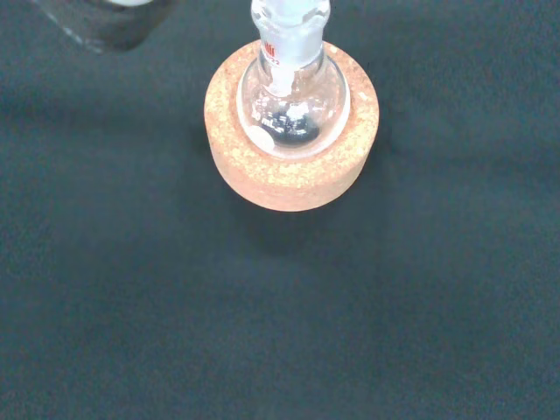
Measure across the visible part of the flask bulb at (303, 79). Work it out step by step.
True size ≈ 4.5 cm
Opposite edges: (241, 79), (345, 79)
Size in pixels = 345 - 241 = 104 px
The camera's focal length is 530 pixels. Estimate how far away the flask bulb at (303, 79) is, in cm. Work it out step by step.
Distance = focal length * true size / size in pixels = 530 * 4.5 / 104 = 22.9 cm
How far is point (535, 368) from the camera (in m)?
0.232
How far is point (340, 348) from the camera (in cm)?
23.2
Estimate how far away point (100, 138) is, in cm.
26.2
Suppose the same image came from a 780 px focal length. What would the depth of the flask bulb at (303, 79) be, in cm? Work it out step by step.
Distance = focal length * true size / size in pixels = 780 * 4.5 / 104 = 33.8 cm
